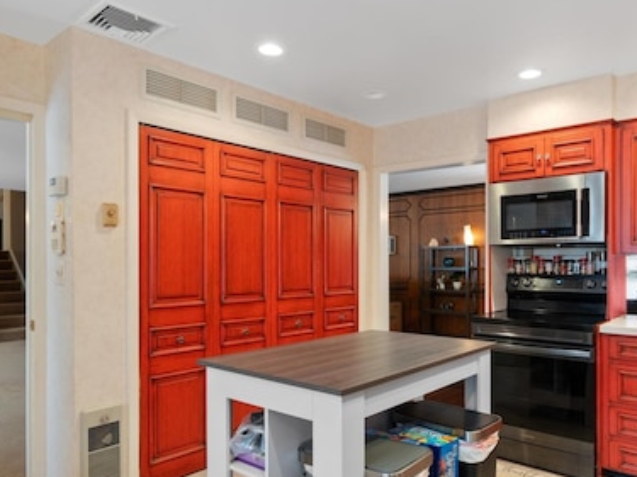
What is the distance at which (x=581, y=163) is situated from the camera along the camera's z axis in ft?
10.7

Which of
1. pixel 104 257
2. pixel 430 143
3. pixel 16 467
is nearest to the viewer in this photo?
pixel 104 257

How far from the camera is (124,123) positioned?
3.13m

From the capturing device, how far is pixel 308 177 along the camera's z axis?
4.18m

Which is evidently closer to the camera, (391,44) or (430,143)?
(391,44)

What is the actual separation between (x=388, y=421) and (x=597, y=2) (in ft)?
7.34

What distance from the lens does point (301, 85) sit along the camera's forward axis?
3.73 m

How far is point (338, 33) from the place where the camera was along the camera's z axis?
2.88 m

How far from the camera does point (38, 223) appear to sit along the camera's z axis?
3.14 meters

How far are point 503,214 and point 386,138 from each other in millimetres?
1465

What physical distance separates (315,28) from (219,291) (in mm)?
1761

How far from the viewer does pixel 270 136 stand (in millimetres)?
3911

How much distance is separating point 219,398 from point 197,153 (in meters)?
1.92

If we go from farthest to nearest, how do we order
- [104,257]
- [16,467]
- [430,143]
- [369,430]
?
1. [430,143]
2. [16,467]
3. [104,257]
4. [369,430]

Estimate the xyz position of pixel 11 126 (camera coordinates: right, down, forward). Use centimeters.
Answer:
(-276, -101, 506)

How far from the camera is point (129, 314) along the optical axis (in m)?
3.07

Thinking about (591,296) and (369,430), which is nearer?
(369,430)

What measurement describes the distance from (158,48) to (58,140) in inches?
30.4

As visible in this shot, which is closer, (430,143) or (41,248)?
(41,248)

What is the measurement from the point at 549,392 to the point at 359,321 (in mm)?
1871

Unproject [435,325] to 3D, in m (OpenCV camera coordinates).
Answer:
(1.86, 1.36, 7.79)

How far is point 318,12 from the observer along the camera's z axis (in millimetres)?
2659

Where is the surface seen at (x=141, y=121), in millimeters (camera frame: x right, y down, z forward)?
(-1024, -686, 3202)
